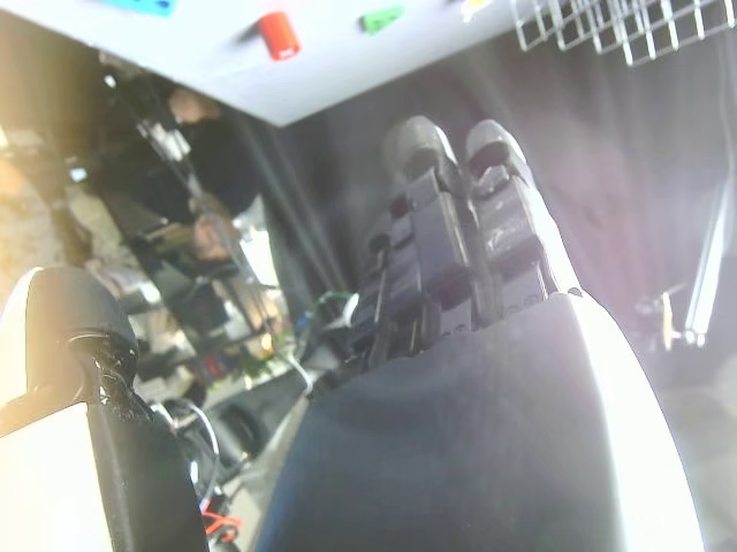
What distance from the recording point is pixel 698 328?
52.8cm

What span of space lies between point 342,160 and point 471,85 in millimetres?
331

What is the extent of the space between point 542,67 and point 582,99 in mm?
105

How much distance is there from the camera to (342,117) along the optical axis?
86.4cm

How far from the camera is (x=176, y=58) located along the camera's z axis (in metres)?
0.334

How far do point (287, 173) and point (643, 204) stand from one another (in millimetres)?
833

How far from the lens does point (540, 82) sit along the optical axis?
30.91 inches

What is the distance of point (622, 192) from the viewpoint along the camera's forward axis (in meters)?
0.835

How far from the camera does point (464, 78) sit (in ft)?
2.642

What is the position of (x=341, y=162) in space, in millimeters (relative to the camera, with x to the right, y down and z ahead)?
(-127, -315, 914)

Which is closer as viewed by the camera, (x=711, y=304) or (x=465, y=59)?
(x=711, y=304)

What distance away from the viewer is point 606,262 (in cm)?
90.4

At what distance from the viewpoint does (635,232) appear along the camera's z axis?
862mm

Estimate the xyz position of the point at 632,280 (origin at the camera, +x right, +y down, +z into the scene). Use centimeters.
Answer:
(57.0, -3.1, 90.4)

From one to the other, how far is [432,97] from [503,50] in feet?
0.545

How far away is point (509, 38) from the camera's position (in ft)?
2.494

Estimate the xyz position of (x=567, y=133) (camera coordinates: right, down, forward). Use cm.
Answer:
(37.3, -34.3, 81.5)

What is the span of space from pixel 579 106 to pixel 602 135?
7.8 centimetres

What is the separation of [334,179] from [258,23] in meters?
0.608
